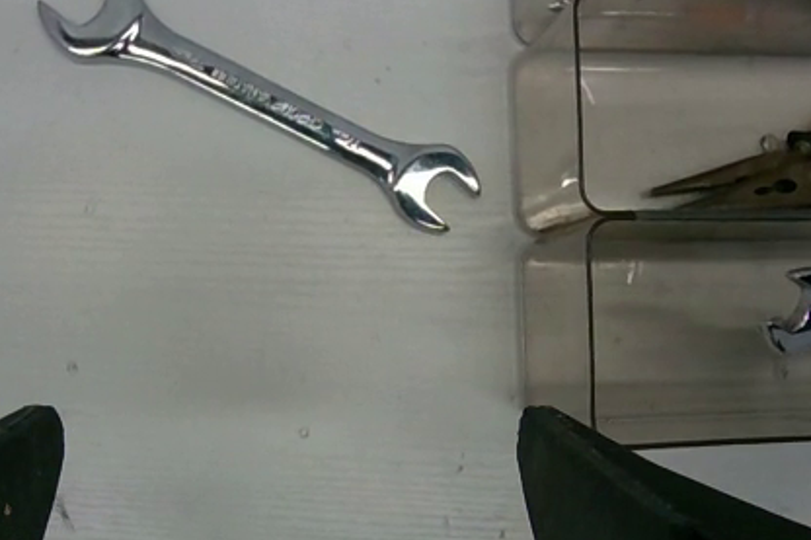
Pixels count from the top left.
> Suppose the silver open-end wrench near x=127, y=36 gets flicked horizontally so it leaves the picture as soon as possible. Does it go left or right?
left
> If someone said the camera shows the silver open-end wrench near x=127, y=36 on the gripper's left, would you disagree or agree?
agree
